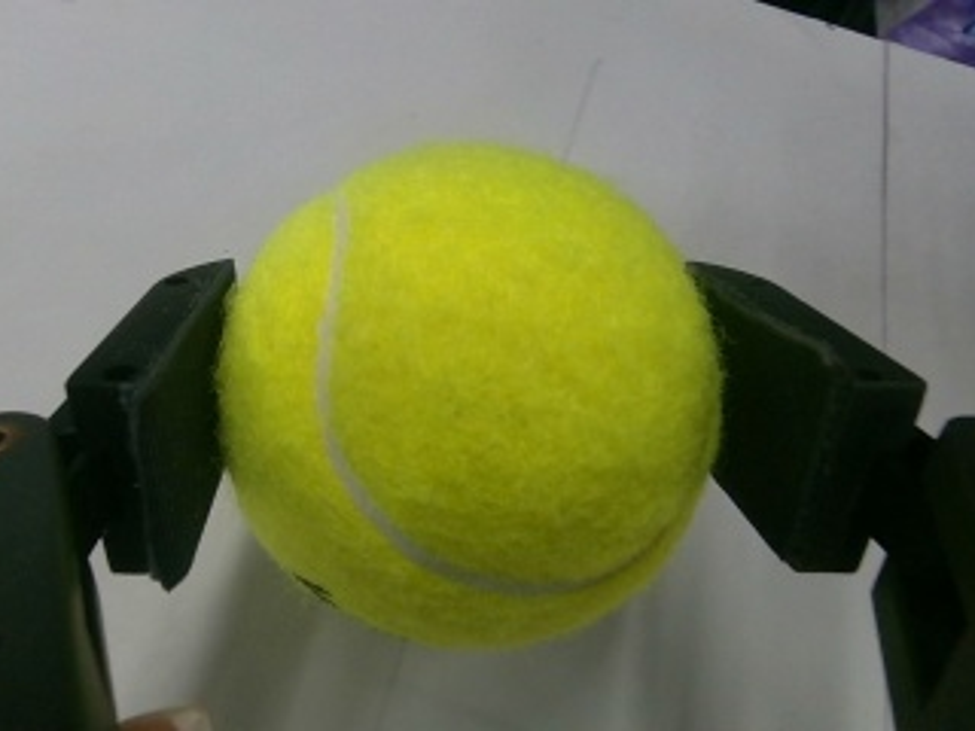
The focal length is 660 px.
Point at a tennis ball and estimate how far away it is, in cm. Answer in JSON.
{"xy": [470, 363], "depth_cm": 6.1}
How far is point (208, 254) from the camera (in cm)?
15.6
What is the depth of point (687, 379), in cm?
6.7
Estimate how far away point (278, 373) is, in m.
0.07
